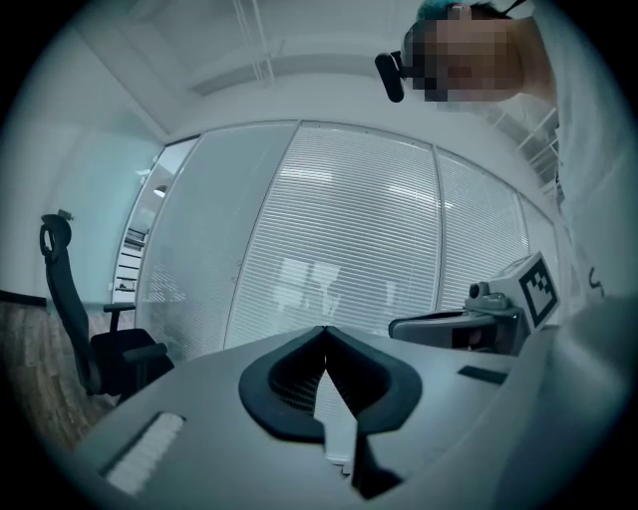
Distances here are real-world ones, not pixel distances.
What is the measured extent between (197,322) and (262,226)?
0.758 metres

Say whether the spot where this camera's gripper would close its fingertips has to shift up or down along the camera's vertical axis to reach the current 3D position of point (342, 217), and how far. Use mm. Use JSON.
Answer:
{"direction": "up", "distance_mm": 255}

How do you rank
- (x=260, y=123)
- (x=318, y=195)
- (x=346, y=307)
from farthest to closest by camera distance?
1. (x=260, y=123)
2. (x=318, y=195)
3. (x=346, y=307)

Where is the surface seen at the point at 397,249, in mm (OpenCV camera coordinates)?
(417, -22, 759)

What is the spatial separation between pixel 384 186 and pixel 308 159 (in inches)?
21.12

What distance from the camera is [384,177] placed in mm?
858

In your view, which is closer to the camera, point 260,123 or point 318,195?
point 318,195

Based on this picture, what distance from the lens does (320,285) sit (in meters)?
0.754

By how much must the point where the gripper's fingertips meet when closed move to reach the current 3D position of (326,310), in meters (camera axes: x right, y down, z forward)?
(0.024, 0.231, 0.614)

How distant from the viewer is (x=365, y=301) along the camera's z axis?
28.23 inches

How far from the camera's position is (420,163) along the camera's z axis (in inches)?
34.10

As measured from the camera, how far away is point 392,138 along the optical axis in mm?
931

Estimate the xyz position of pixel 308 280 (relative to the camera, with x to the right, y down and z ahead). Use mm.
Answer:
(-59, 139, 764)

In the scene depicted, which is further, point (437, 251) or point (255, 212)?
point (255, 212)

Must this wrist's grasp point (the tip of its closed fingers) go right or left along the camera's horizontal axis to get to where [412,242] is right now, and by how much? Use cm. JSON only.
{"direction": "right", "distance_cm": 50.5}

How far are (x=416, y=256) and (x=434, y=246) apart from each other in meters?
0.141

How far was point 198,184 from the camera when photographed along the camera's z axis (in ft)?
3.268

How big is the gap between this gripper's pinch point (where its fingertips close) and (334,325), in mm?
666

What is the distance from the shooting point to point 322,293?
74.4cm

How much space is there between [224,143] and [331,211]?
1255 mm

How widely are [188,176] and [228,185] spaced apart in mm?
588

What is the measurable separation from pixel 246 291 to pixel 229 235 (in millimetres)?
372

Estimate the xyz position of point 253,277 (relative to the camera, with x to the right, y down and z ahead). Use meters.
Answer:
(-0.369, 0.133, 0.792)

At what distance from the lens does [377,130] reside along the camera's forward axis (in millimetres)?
943

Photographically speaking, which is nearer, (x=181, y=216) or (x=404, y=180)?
(x=404, y=180)

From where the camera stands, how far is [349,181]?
869 mm

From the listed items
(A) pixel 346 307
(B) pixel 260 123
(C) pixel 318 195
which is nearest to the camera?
(A) pixel 346 307
